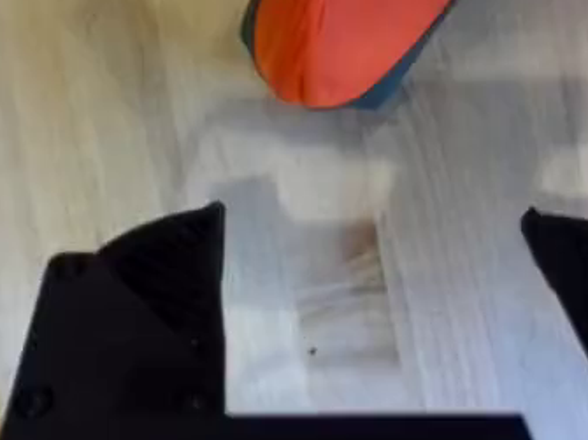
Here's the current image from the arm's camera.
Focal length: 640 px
What's the camera's distance to the spot at pixel <272, 158> (meters)?
=> 0.317 meters
What's the depth of the spot at pixel <522, 207> in this frame (meters)?
=> 0.301 meters
Is the spot at pixel <515, 58> farther from the camera than the spot at pixel <53, 234>, or is it the other way around?
=> the spot at pixel <53, 234>
